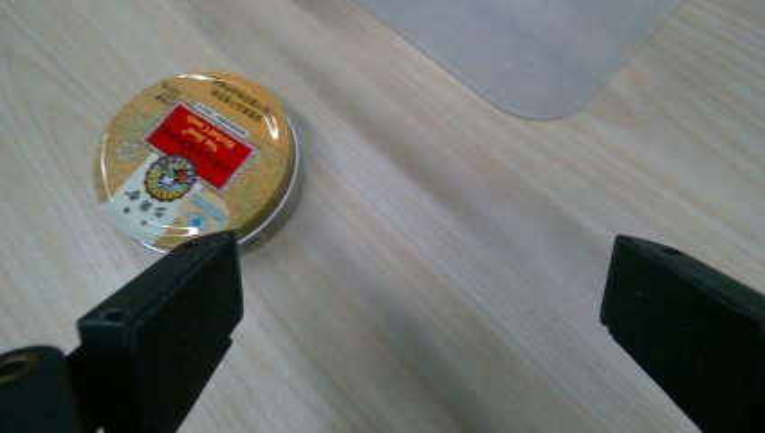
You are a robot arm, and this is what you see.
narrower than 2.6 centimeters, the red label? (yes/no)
Yes

